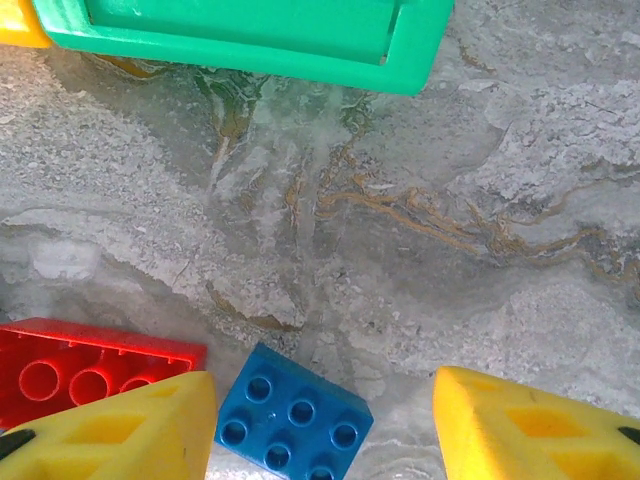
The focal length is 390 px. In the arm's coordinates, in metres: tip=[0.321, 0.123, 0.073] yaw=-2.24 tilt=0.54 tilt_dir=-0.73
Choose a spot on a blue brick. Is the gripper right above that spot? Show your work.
Blue brick: pixel (292, 416)
Going straight down, the gripper lands at: (319, 347)
Gap right in the picture ≈ -0.010 m
Gap up in the picture ≈ -0.018 m
Picture right, in the arm's axes = (cos(yaw), sin(yaw)) = (cos(-2.24), sin(-2.24)) = (-0.620, -0.784)
Picture up, in the arm's axes = (-sin(yaw), cos(yaw)) = (0.784, -0.620)
Move = gap right × picture right + gap up × picture up = -0.010 × (-0.620, -0.784) + (-0.018) × (0.784, -0.620) = (-0.008, 0.019) m
Goal = tip + move = (0.321, 0.123) + (-0.008, 0.019) = (0.313, 0.142) m
Distance to move = √((-0.008)² + 0.019²) = 0.021 m
Lined up (within 0.02 m)? 0.021 ≥ 0.02, so no
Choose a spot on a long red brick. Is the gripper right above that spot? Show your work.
Long red brick: pixel (91, 366)
Going straight down, the gripper lands at: (319, 347)
Gap right in the picture ≈ -0.076 m
Gap up in the picture ≈ -0.002 m
Picture right, in the arm's axes = (cos(yaw), sin(yaw)) = (cos(-2.24), sin(-2.24)) = (-0.620, -0.784)
Picture up, in the arm's axes = (-sin(yaw), cos(yaw)) = (0.784, -0.620)
Move = gap right × picture right + gap up × picture up = -0.076 × (-0.620, -0.784) + (-0.002) × (0.784, -0.620) = (0.046, 0.061) m
Goal = tip + move = (0.321, 0.123) + (0.046, 0.061) = (0.367, 0.184) m
Distance to move = √(0.046² + 0.061²) = 0.076 m
Lined up (within 0.02 m)? 0.076 ≥ 0.02, so no
